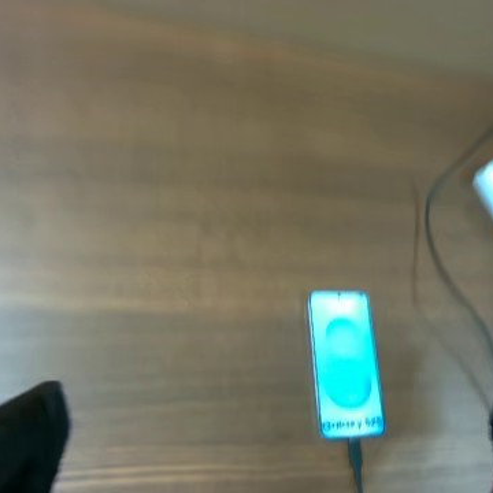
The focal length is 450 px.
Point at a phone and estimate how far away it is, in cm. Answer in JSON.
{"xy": [338, 308], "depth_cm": 48.2}
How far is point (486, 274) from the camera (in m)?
0.56
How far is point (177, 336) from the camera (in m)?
0.43
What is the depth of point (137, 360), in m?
0.41
